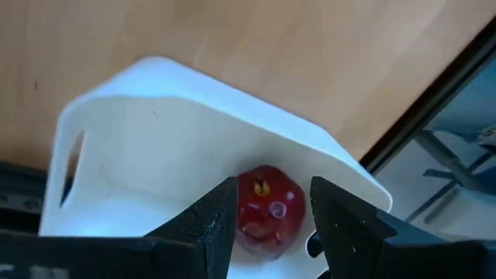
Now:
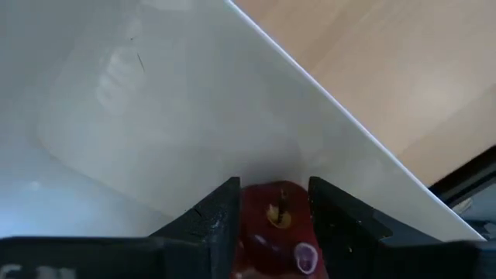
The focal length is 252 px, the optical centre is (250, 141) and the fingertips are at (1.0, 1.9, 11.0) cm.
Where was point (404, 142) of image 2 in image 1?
[344, 115]
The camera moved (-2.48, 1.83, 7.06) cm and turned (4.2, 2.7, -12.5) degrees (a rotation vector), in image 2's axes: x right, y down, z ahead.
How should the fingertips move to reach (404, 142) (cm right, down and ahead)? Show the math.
In image 1: (344, 115)
Lens distortion: small
Corrected for the turn = (344, 115) rotated by (-4.2, -2.7, 12.5) degrees = (332, 153)
Disparity in x = 332 - 404 = -72 px
Pixels from centre = 332 - 250 = 82 px
Depth = (focal length · move right - pixels from centre · move ahead) / disparity = (252 · (-2.48) - 82 · 7.06) / (-72) = (-624.96 - 578.92) / (-72) = -1203.88 / (-72) = 16.7 cm
Right of the camera = (x - centre x) · depth / focal length = (404 - 250) · 16.7 / 252 = 10.2 cm
Down from the camera = (y - centre y) · depth / focal length = (142 - 141) · 16.7 / 252 = 0.1 cm
From the fingertips = (right, down, depth) - fingertips = (10.2, 0.1, 16.7) - (1.0, 1.9, 11.0) = (9.2, -1.8, 5.7) cm
Between the fingers? no
